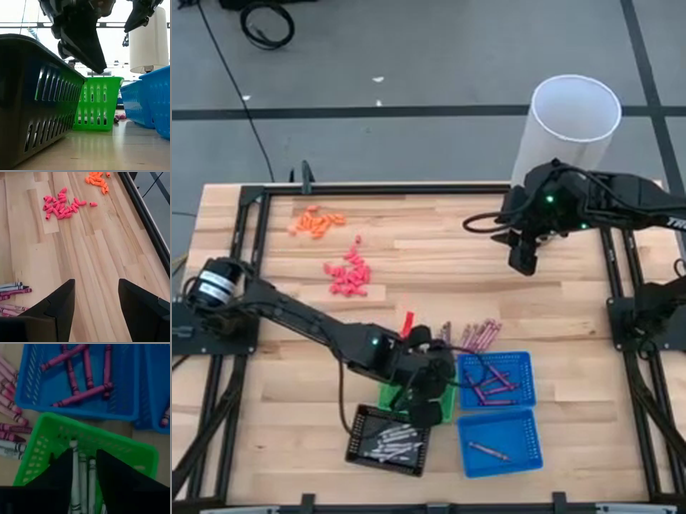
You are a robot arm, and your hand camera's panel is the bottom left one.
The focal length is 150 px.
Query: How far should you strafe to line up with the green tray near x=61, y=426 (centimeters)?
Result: Left 2.0 centimeters
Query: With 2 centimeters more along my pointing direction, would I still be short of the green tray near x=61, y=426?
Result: Yep
